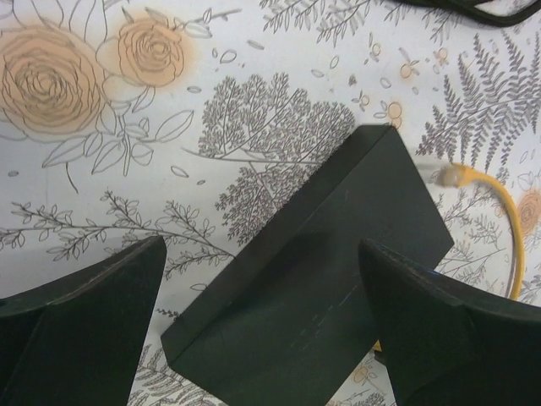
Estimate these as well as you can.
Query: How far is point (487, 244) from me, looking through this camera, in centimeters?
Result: 27.6 centimeters
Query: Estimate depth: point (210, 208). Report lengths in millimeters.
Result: 162 millimeters
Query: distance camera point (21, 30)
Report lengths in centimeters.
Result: 11.7 centimeters
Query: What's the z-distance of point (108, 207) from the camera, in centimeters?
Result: 14.1 centimeters
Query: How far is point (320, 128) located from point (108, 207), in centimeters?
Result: 11.3 centimeters
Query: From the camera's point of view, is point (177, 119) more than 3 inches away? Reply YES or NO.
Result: YES
